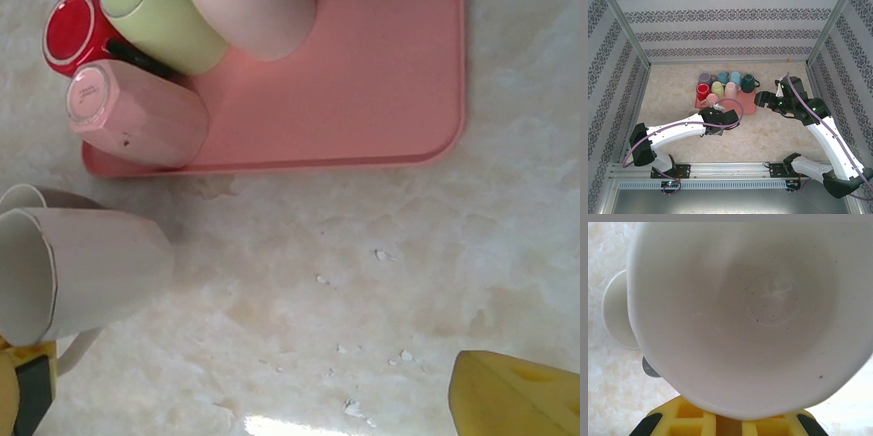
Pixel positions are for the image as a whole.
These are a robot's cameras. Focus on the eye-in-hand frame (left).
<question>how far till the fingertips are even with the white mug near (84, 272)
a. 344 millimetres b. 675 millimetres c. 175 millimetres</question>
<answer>c</answer>
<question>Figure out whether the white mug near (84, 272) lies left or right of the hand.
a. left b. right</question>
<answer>a</answer>
